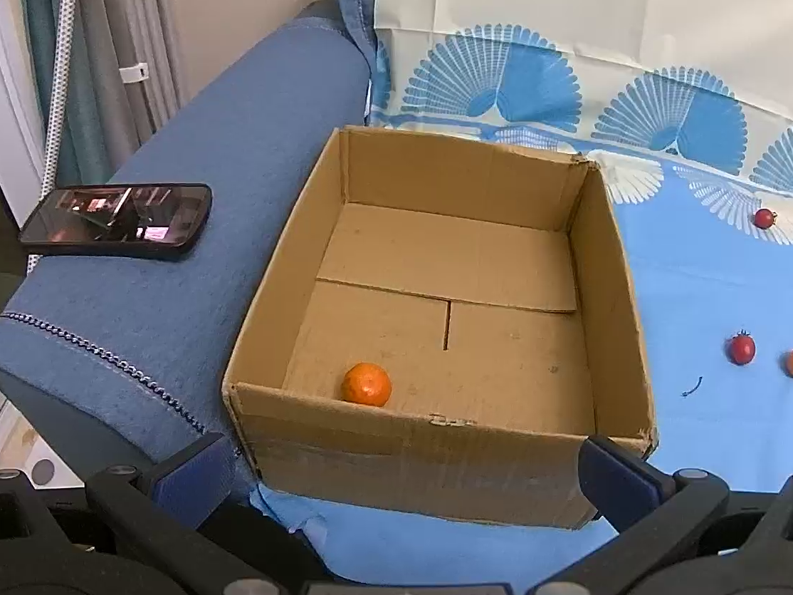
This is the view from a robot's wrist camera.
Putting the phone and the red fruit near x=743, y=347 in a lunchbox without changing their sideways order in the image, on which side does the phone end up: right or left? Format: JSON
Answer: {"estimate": "left"}
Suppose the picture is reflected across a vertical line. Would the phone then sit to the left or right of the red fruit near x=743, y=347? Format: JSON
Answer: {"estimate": "right"}
